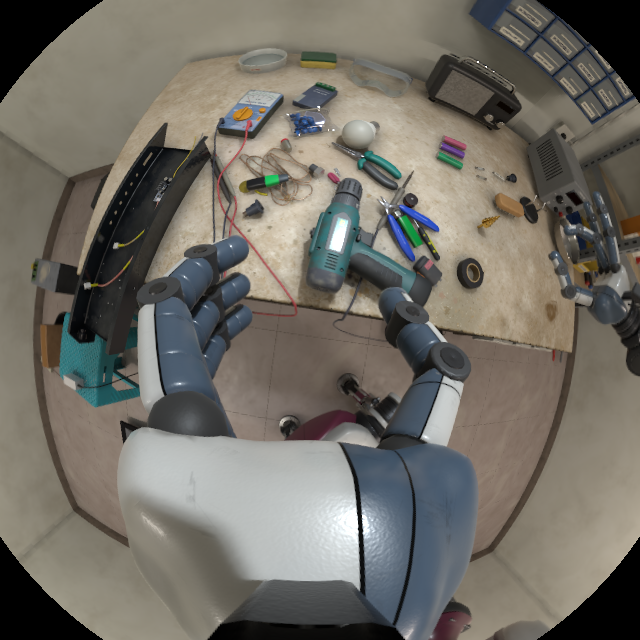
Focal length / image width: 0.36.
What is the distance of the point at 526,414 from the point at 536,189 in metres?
1.528

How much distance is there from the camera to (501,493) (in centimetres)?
110.6

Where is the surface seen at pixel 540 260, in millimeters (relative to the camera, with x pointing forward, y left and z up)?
(404, -582, 157)

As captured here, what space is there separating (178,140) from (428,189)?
1.765ft

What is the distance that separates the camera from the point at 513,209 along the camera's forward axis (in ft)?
1.179

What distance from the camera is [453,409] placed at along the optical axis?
0.070m

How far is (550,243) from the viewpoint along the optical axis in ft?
1.351

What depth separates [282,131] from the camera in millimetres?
350

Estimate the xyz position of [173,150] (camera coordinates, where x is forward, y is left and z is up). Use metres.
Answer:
(0.328, 0.308, 0.356)

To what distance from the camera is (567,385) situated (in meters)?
1.101

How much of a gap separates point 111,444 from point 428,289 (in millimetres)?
1756

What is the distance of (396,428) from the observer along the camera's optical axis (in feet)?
0.218

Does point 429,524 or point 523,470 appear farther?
point 523,470

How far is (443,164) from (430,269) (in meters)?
0.273

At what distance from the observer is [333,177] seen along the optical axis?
349mm

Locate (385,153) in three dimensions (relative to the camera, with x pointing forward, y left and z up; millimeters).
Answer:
(367, -130, 330)

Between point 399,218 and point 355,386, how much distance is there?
69.9cm

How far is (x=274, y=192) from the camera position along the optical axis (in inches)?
13.75

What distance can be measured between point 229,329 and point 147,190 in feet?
1.447

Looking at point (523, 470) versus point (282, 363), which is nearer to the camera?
point (282, 363)

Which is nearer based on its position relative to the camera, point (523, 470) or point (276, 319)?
point (276, 319)

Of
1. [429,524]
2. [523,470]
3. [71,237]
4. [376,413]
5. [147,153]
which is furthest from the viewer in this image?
[523,470]

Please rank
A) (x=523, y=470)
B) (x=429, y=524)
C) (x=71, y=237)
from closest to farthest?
(x=429, y=524) → (x=71, y=237) → (x=523, y=470)
